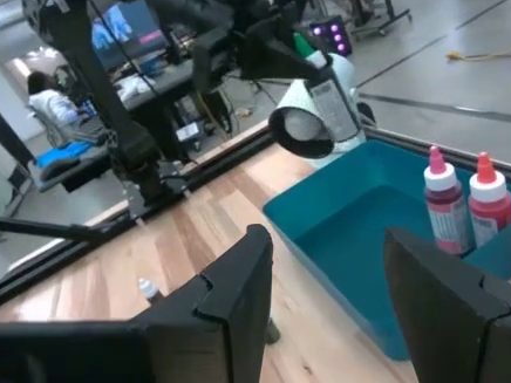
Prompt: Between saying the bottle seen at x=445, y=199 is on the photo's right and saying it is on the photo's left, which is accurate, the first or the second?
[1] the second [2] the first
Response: 2

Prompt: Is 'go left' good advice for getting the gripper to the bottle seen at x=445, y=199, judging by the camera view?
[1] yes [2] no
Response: 2

